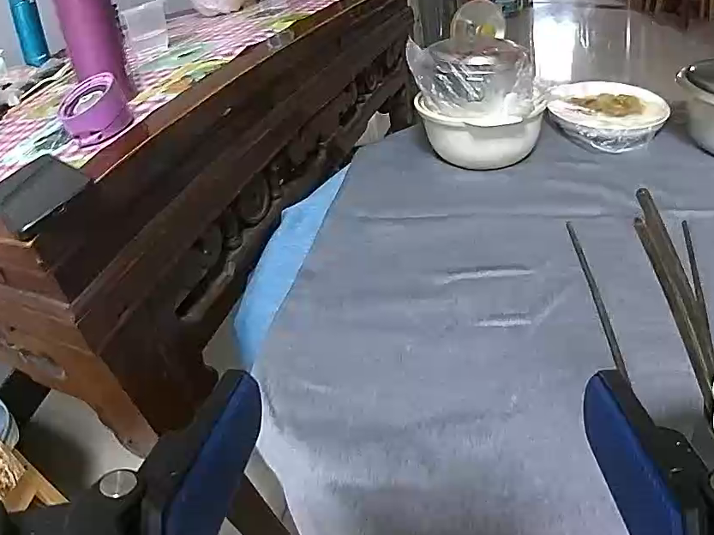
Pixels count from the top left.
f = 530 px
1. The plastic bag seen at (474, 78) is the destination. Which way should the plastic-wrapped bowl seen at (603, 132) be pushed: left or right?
left
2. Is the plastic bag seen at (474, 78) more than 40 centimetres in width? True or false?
false
